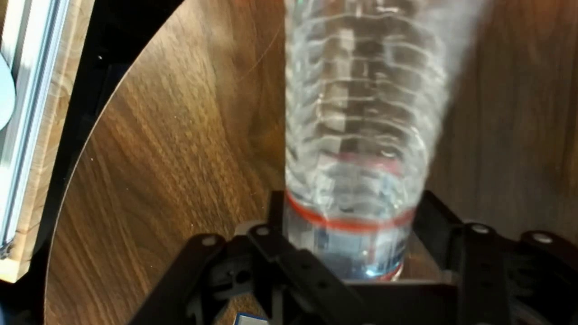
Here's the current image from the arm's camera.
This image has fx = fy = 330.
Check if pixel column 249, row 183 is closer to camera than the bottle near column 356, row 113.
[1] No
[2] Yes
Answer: [1] No
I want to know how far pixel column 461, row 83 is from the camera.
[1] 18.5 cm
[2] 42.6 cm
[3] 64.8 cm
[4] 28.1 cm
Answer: [1] 18.5 cm
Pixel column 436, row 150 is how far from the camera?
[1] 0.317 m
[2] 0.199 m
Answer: [2] 0.199 m
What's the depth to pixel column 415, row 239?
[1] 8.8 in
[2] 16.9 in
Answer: [1] 8.8 in
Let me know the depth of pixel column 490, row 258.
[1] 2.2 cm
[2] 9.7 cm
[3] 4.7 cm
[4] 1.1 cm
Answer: [2] 9.7 cm
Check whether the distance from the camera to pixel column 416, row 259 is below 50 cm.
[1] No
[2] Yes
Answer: [2] Yes
